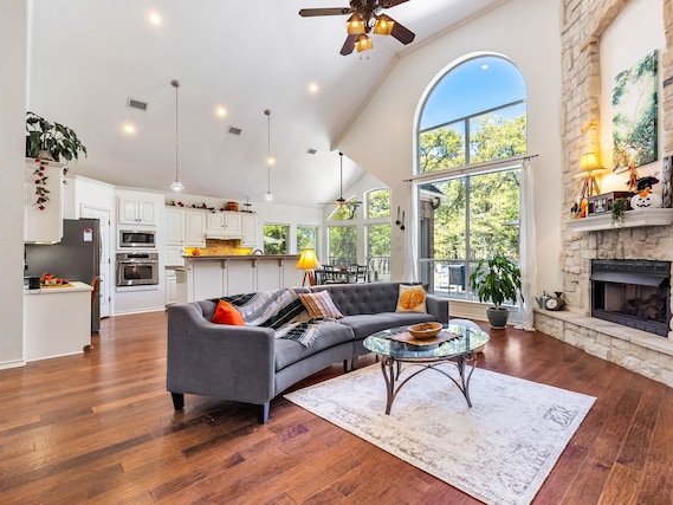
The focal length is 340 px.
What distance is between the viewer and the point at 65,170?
4556 mm

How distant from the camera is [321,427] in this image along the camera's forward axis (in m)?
2.30

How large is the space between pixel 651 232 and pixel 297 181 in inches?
282

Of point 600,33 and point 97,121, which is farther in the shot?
point 97,121

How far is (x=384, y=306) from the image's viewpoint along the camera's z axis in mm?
4248

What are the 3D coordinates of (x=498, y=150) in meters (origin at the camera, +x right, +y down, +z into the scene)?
(2.67, -1.67, 5.51)

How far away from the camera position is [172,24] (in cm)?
484

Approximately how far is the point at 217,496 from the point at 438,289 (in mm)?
5470

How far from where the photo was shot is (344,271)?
6.91 m

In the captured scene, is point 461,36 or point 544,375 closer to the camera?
point 544,375

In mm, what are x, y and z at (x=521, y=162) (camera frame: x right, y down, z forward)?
(2810, -1363, 5081)

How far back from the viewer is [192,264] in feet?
19.7

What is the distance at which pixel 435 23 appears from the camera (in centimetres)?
569

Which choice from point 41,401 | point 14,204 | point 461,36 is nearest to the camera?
point 41,401

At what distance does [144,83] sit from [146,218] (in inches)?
102

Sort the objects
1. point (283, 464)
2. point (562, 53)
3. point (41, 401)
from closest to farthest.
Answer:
point (283, 464) → point (41, 401) → point (562, 53)

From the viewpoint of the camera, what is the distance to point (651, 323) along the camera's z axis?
3.32 metres

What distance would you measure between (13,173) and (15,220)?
471 millimetres

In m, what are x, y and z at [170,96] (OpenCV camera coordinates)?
(-2.71, -2.57, 5.80)

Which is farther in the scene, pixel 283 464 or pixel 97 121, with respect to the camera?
pixel 97 121

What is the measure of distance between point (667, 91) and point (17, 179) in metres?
6.39

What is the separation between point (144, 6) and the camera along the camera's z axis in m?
4.57

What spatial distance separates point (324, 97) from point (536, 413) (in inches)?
250
